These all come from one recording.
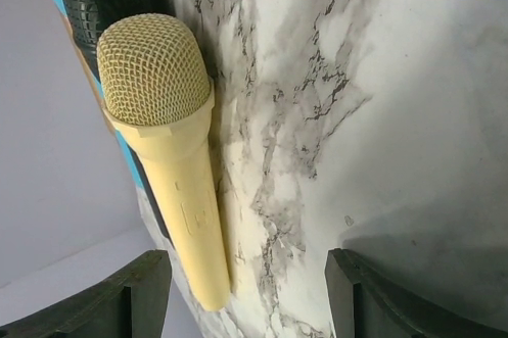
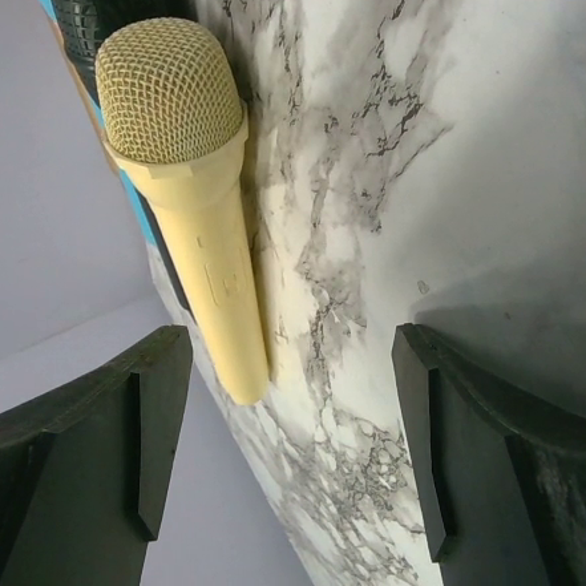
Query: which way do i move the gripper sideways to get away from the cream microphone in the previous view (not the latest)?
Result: right
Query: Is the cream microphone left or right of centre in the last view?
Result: left
